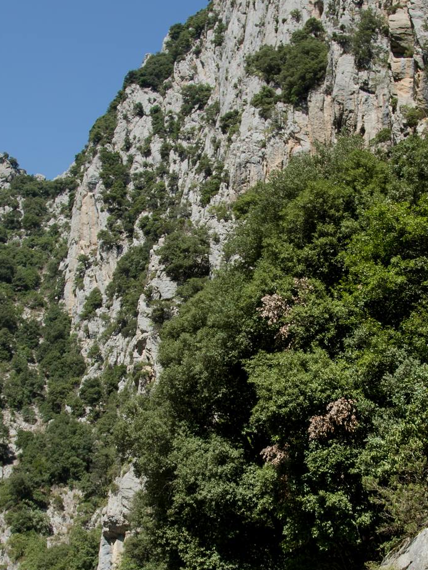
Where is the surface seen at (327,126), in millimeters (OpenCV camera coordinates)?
(7713, -10521, 50203)

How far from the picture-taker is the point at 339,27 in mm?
52463

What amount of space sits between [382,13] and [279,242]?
33.3 m

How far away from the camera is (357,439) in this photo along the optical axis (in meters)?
16.9

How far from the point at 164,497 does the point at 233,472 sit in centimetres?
350

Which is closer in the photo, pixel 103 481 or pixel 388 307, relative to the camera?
pixel 388 307

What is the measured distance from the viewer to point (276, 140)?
5408cm

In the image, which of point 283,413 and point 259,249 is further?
point 259,249

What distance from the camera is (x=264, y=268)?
72.8ft

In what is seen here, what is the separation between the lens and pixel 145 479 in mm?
25091

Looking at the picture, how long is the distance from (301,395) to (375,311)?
3.67 m

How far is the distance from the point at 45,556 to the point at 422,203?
2440 inches

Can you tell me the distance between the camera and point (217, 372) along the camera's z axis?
21.8 m

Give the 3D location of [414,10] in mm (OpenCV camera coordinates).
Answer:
(12433, -16804, 46500)

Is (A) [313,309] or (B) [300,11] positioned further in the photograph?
(B) [300,11]

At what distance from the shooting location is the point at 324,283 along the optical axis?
21.2 metres

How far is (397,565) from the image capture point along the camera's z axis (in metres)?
13.7

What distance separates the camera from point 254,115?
2323 inches

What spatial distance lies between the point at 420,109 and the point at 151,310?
29.3 metres

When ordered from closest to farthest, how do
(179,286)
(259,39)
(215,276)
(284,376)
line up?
1. (284,376)
2. (215,276)
3. (179,286)
4. (259,39)

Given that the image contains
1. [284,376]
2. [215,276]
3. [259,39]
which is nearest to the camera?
[284,376]

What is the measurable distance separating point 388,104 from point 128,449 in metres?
26.7

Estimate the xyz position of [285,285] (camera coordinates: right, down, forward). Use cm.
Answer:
(203, 2, 2078)
